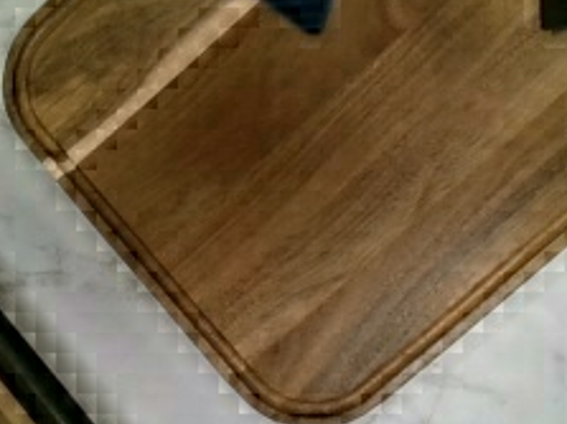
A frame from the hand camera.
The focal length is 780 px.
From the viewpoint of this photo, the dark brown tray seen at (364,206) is 45 cm away.
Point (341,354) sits 44 cm from the camera.
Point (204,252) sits 46 cm from the camera.
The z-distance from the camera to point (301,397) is 44 cm.
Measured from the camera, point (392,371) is 44 cm away.
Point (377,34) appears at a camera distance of 46 cm.
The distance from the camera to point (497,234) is 44 cm.
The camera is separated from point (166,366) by 47 cm.
